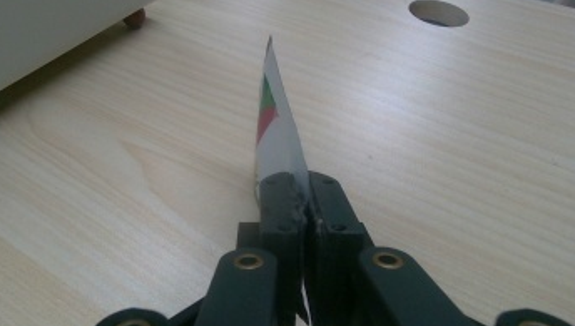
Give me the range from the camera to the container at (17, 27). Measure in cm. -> 17.2 centimetres
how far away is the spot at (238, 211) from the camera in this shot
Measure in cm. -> 16.3 centimetres
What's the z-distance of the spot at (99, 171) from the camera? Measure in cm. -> 17.0 centimetres
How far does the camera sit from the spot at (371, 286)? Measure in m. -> 0.065 metres
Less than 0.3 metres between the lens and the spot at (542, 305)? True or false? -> true
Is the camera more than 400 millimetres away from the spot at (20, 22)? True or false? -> false
